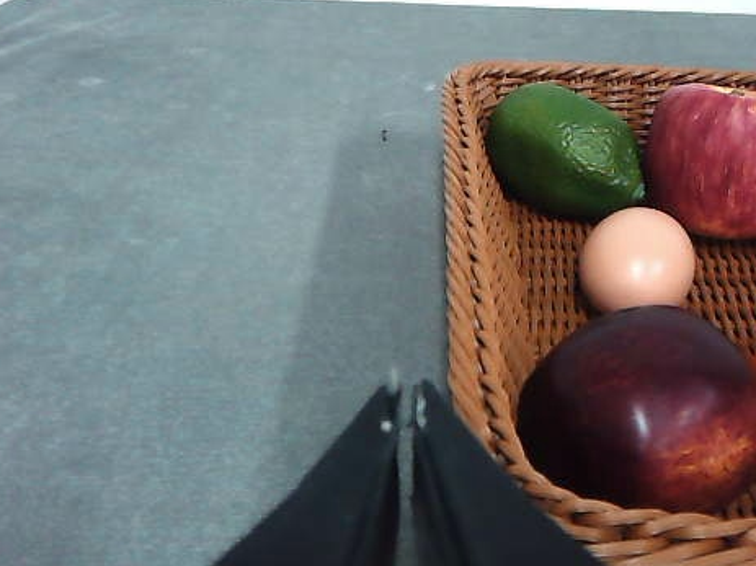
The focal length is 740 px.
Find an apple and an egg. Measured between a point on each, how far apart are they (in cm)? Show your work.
Apple: pixel (729, 160), depth ≈ 31.9 cm
Egg: pixel (637, 258), depth ≈ 28.3 cm
Difference in the image plane ≈ 6.4 cm
Depth difference = 31.9 − 28.3 = 3.6 cm
Straight-line distance = √(difference in the image plane² + depth difference²) = √(6.4² + 3.6²) = 7.3 cm
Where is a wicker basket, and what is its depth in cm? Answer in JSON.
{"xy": [477, 327], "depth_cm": 22.1}
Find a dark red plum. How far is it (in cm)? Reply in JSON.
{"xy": [647, 408], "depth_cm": 19.3}
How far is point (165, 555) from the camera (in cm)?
22.5
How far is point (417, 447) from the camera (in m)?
0.103
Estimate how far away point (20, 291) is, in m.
0.328
